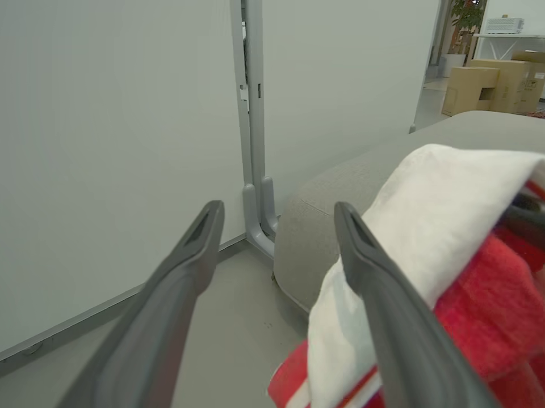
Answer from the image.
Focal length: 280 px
the surface at (x=523, y=176) camera range: 9.9 centimeters
depth margin the surface at (x=289, y=132) over the surface at (x=82, y=170): 33.0 centimeters
the surface at (x=41, y=167) depth value: 45.4 centimeters
straight-line distance the surface at (x=289, y=132) to the surface at (x=276, y=203): 23.0 centimeters
measured depth of the surface at (x=93, y=160): 50.3 centimeters
depth order the surface at (x=276, y=203) vs the surface at (x=381, y=105) - farther: The surface at (x=381, y=105)
